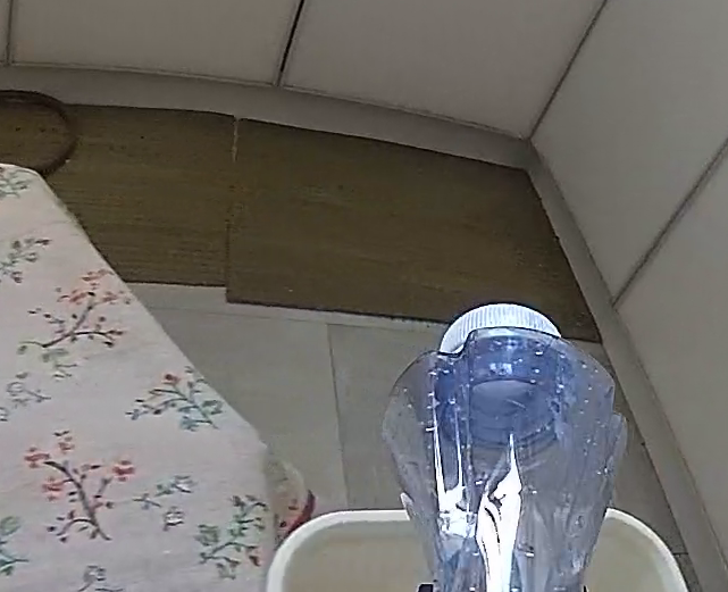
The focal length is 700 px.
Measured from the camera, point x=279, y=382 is 709 mm away.
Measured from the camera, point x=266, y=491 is 334 mm away.
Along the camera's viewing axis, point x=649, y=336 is 733 mm out.
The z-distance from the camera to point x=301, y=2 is 892 mm.
